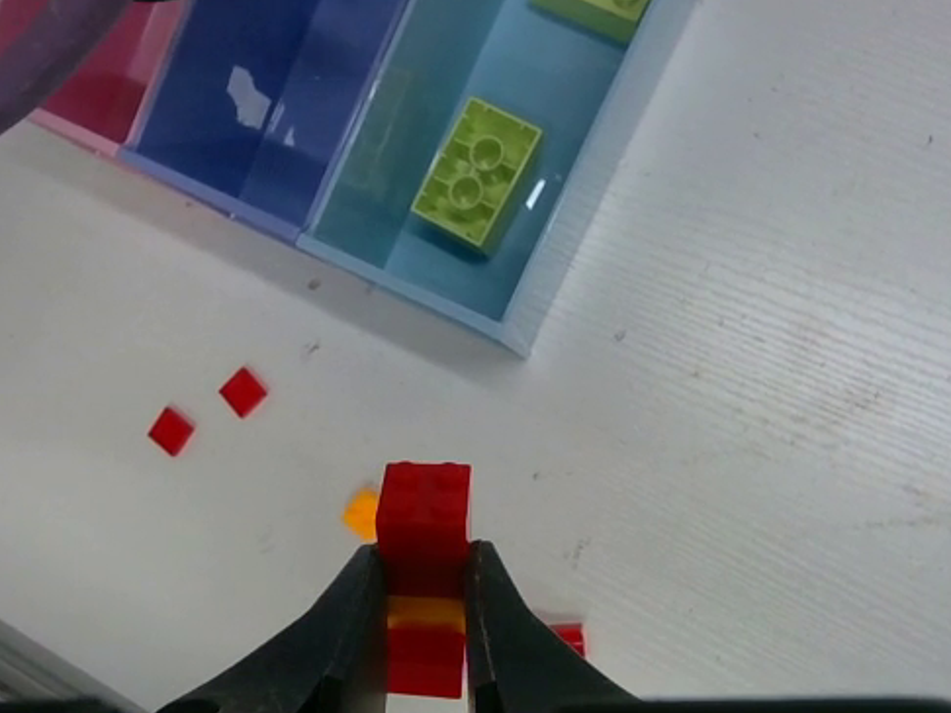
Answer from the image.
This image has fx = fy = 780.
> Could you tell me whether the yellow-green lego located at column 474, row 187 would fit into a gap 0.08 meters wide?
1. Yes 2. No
1. Yes
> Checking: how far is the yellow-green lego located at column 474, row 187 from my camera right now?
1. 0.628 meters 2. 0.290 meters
2. 0.290 meters
